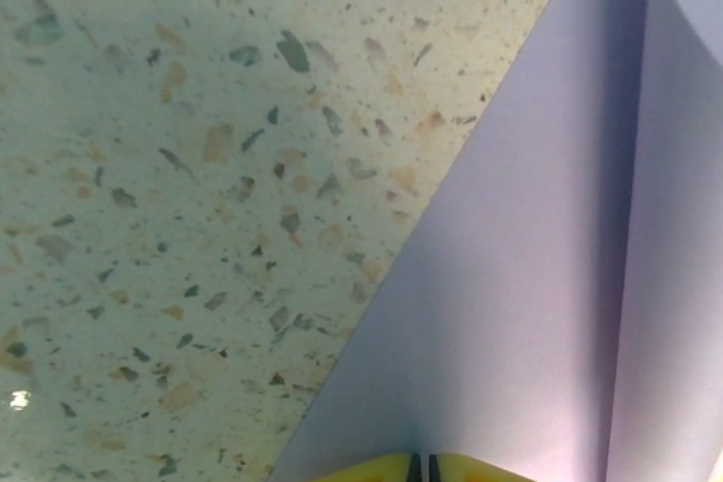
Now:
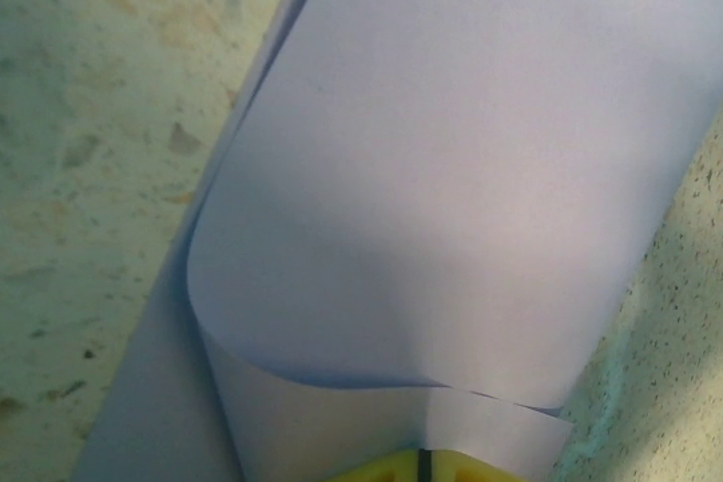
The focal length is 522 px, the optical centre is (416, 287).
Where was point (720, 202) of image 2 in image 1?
out of view
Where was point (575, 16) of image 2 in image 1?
out of view
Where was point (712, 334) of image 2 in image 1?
out of view
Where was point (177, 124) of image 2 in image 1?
out of view
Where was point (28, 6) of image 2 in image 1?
out of view
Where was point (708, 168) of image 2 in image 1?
out of view
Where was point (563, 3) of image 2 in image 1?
out of view
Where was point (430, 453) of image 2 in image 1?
on the gripper
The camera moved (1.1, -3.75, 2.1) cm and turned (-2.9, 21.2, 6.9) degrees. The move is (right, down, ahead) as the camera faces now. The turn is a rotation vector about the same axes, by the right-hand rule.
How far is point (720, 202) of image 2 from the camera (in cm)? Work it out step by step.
In image 1: out of view, so can't triangulate
Depth: about 16.8 cm
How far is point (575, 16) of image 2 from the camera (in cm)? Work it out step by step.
In image 1: out of view, so can't triangulate
Depth: about 8.6 cm
